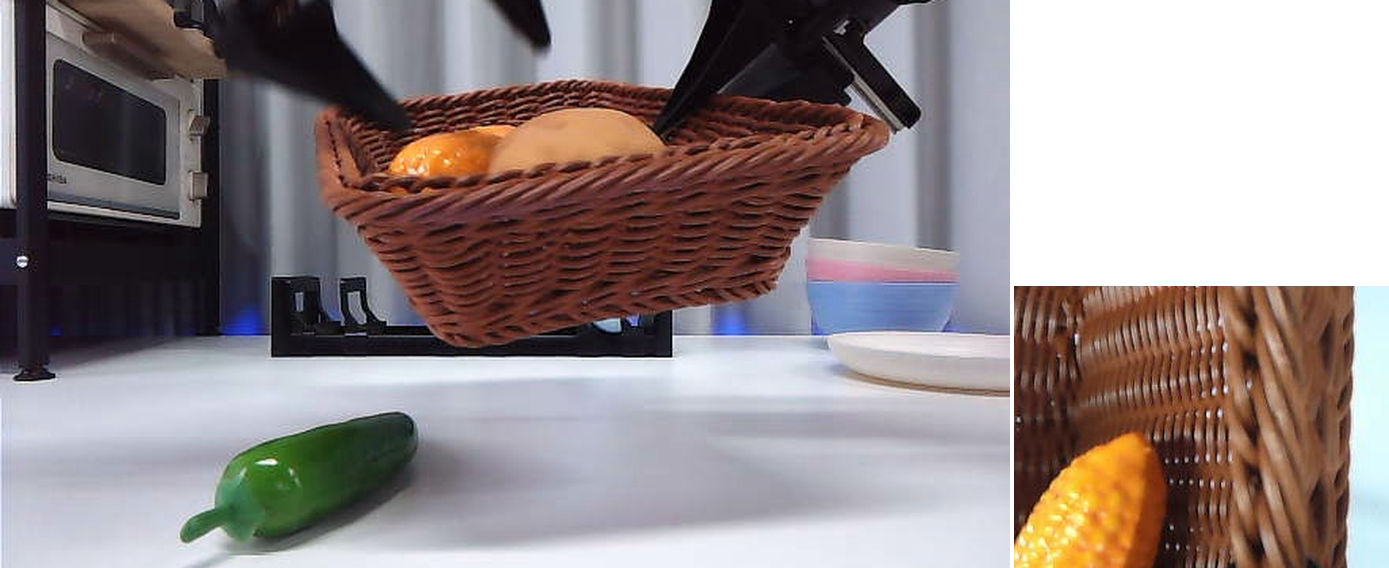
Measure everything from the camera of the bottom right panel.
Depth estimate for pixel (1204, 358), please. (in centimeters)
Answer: Depth: 21.3 cm.
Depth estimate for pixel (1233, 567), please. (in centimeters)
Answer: Depth: 12.4 cm.
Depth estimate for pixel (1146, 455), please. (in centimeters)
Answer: Depth: 20.7 cm.
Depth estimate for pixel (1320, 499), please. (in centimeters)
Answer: Depth: 12.5 cm.
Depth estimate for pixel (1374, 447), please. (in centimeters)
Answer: Depth: 31.5 cm.
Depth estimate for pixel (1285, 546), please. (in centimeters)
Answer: Depth: 10.7 cm.
